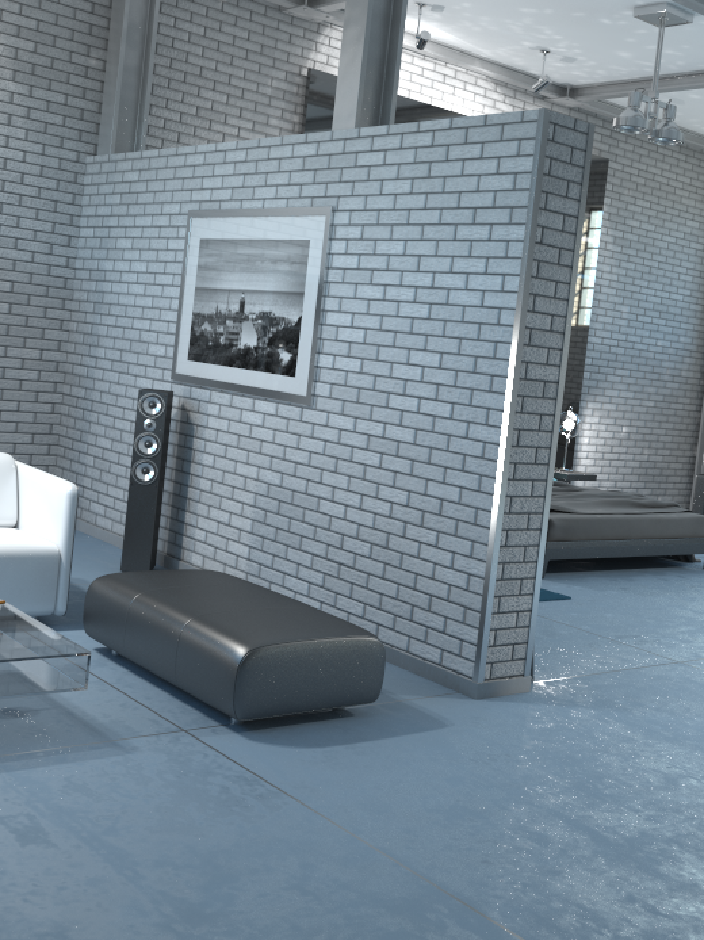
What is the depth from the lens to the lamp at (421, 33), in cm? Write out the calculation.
Edge pixels: (422, 2), (422, 51)
Actual size across the line of sight ~ 35.9 cm
Size in the image = 51 - 2 = 49 px
Focal length ~ 1200 px
Depth = focal length * actual size / size in the image = 1200 * 35.9 / 49 = 879.2 cm
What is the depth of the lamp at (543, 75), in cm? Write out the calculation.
Edge pixels: (548, 49), (537, 94)
Actual size across the line of sight ~ 38.1 cm
Size in the image = sqrt((548 - 537)**2 + (94 - 49)**2) = 46 px
Depth = focal length * actual size / size in the image = 1200 * 38.1 / 46 = 993.9 cm
